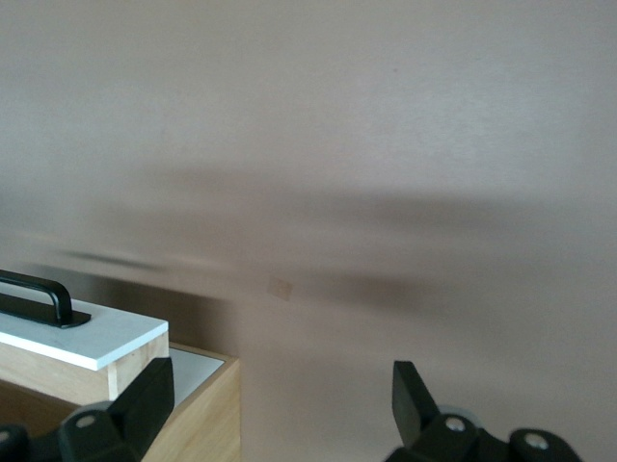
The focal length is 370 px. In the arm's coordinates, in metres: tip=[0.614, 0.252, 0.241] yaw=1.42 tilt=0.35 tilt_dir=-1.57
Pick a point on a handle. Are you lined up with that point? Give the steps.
Handle: pixel (63, 318)
Where the gripper would land: (376, 253)
Error right in the picture: about -0.251 m
Error up in the picture: about -0.040 m
Picture right, in the arm's axes = (cos(yaw), sin(yaw)) = (cos(1.42), sin(1.42)) = (0.150, 0.989)
Picture up, in the arm's axes = (-sin(yaw), cos(yaw)) = (-0.989, 0.150)
Move = error right * picture right + error up * picture up = -0.251 * (0.150, 0.989) + (-0.040) * (-0.989, 0.150) = (0.002, -0.254) m
Target = tip + move = (0.614, 0.252) + (0.002, -0.254) = (0.616, -0.002) m
Distance to move = sqrt(0.002^2 + (-0.254)^2) = 0.254 m
Lined up (within 0.02 m)? 0.254 >= 0.02, so no
